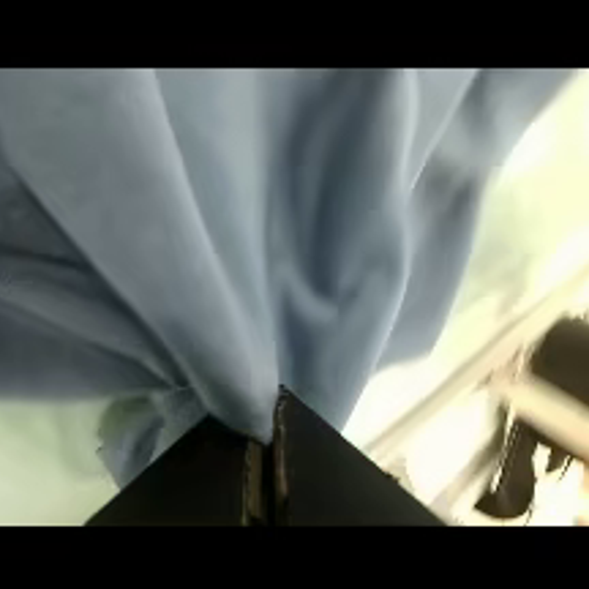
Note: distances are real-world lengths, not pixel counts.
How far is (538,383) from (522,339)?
42 millimetres

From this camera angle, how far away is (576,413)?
0.551 metres

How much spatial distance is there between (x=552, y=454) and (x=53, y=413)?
504mm

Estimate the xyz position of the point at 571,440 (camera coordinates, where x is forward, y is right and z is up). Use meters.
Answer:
(0.560, 0.234, -0.124)

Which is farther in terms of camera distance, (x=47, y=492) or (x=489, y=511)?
(x=489, y=511)

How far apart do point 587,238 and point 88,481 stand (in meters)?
0.549

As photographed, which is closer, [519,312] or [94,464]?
[94,464]

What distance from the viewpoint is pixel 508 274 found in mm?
532

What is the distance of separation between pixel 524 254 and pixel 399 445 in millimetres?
197

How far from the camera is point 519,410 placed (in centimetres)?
58.3

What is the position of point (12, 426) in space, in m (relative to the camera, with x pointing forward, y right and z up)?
(0.229, -0.100, -0.047)

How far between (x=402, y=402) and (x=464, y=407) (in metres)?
0.106

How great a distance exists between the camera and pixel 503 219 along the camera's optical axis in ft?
1.626

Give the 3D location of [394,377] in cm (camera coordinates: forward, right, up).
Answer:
(43.6, 6.6, -5.5)

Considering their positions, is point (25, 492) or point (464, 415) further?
point (464, 415)

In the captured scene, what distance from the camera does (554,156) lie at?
53.4 cm

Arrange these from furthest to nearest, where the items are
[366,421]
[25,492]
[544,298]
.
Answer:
1. [544,298]
2. [366,421]
3. [25,492]

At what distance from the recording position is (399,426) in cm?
46.1

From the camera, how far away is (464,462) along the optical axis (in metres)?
0.570

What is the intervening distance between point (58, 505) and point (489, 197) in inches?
13.64

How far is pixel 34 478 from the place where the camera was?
242 mm

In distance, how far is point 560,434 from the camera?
1.857 feet

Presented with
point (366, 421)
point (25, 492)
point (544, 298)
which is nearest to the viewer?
point (25, 492)
